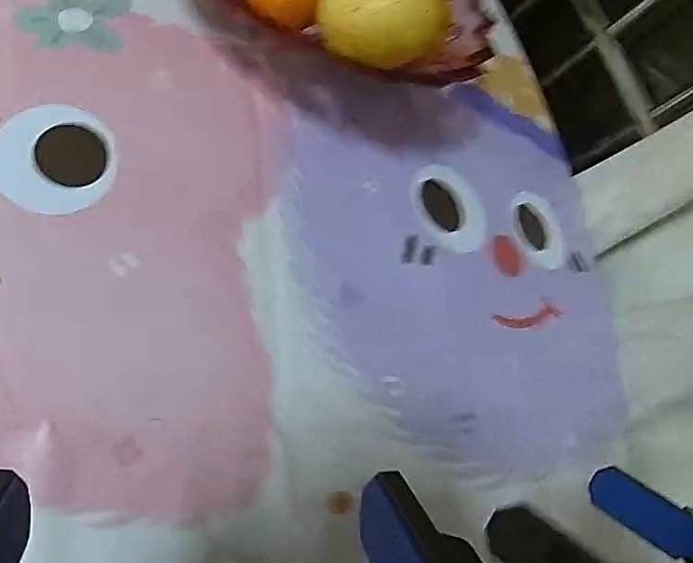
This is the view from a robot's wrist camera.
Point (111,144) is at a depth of 287 mm.
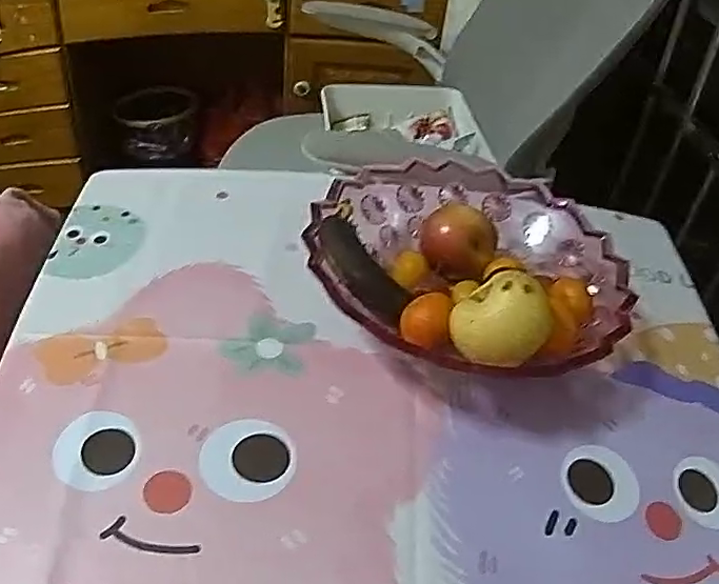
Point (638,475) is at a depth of 462 mm.
